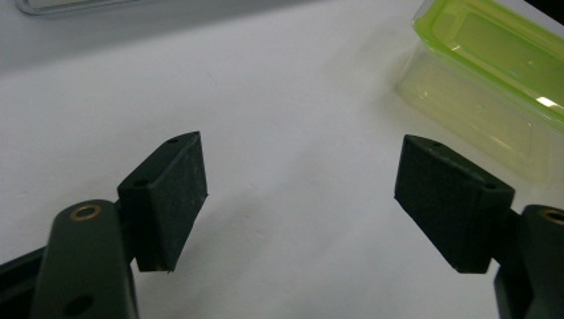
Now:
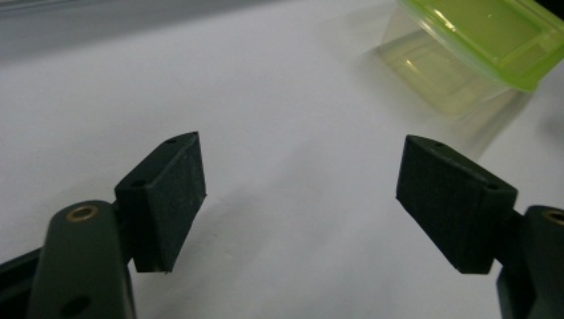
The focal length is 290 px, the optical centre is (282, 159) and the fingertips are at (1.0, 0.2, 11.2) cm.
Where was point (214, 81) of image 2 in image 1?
[227, 88]
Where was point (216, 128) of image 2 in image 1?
[225, 131]
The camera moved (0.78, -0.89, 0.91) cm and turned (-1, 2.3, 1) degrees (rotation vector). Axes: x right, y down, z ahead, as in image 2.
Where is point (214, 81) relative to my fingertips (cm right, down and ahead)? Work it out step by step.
Same point in image 1: (227, 88)
Lens distortion: small
Corrected for the turn = (227, 88) rotated by (1, -2.3, -1) degrees = (213, 83)
Parallax in y = 83 - 81 = 2 px, too small to triangulate
Depth by eye ~ 17.2 cm
Right of the camera = (x - centre x) * depth / focal length = (214 - 282) * 17.2 / 290 = -4.0 cm
Down from the camera = (y - centre y) * depth / focal length = (81 - 159) * 17.2 / 290 = -4.6 cm
Offset = (right, down, depth) - fingertips = (-4.0, -4.6, 17.2) - (1.0, 0.2, 11.2) = (-5.0, -4.8, 6.0) cm
Would closing now pinch that exact spot? no
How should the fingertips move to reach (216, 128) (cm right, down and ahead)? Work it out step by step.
Same point in image 1: (225, 131)
Lens distortion: small
Corrected for the turn = (225, 131) rotated by (1, -2.3, -1) degrees = (212, 127)
Parallax in x = 212 - 216 = -4 px, too small to triangulate
Depth by eye ~ 15.4 cm
Right of the camera = (x - centre x) * depth / focal length = (216 - 282) * 15.4 / 290 = -3.5 cm
Down from the camera = (y - centre y) * depth / focal length = (128 - 159) * 15.4 / 290 = -1.6 cm
Offset = (right, down, depth) - fingertips = (-3.5, -1.6, 15.4) - (1.0, 0.2, 11.2) = (-4.5, -1.8, 4.2) cm
Would closing now pinch that exact spot? no
